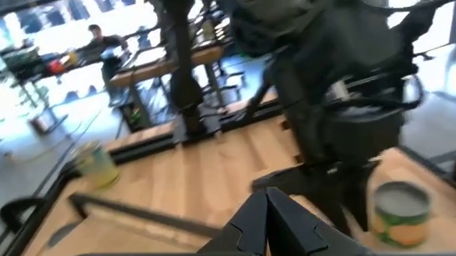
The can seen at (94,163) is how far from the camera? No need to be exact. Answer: Approximately 23 inches
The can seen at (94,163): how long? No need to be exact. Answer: Approximately 4 inches
